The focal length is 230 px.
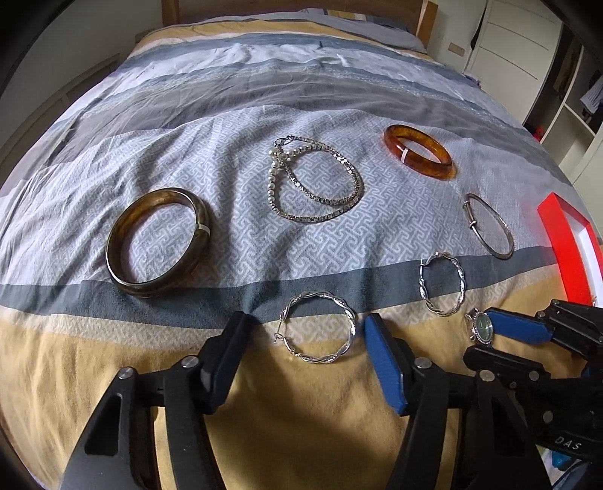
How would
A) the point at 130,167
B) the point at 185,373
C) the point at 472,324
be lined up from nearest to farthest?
the point at 185,373 < the point at 472,324 < the point at 130,167

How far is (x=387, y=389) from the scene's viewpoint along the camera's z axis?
71 mm

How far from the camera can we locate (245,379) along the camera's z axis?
0.293 ft

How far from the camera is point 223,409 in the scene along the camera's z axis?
3.13 inches

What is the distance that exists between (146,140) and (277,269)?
19.4 cm

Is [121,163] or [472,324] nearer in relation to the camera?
[472,324]

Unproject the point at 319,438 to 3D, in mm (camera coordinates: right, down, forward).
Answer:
(6, 78, 77)

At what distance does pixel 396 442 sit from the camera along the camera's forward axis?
7.7 centimetres

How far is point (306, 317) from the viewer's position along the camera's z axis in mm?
107

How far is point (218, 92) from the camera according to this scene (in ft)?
0.73

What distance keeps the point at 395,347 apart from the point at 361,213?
8.7 cm

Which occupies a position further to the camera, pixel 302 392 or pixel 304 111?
pixel 304 111

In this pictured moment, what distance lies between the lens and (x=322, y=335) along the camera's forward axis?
10.3 cm

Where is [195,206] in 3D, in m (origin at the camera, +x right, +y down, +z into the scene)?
(-0.066, -0.030, 0.126)

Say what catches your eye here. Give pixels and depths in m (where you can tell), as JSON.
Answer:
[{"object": "bedspread", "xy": [226, 125], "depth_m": 0.178}, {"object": "dark brown bangle", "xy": [157, 243]}, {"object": "red box", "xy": [567, 248]}, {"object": "twisted silver hoop", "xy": [318, 327]}, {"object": "thin silver bangle", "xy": [488, 227]}, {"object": "amber bangle", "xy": [418, 150]}]

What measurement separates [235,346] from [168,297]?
49 mm

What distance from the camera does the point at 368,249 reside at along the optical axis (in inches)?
5.07

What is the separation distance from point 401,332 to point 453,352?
0.04 meters
